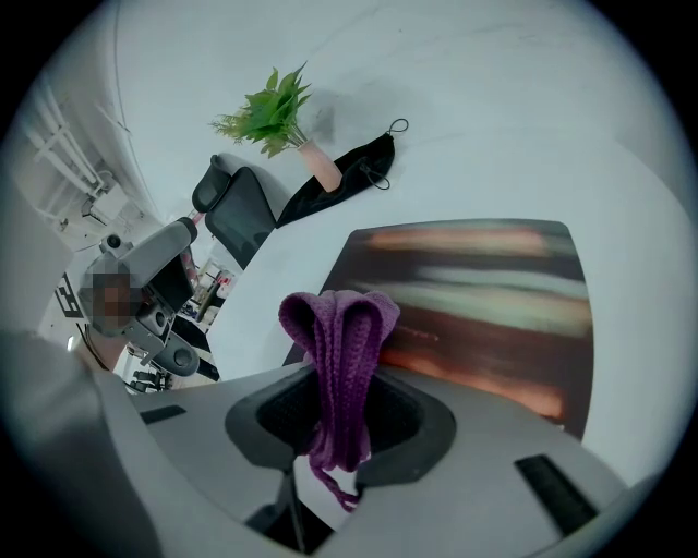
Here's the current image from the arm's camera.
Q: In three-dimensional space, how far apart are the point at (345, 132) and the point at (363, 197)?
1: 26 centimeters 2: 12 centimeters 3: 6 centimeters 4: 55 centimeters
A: 1: 26 centimeters
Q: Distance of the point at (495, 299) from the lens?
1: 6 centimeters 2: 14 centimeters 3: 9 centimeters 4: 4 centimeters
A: 3: 9 centimeters
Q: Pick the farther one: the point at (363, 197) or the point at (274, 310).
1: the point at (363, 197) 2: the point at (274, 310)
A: 1: the point at (363, 197)
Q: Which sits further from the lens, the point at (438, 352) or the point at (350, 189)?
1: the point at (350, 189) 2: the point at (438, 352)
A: 1: the point at (350, 189)
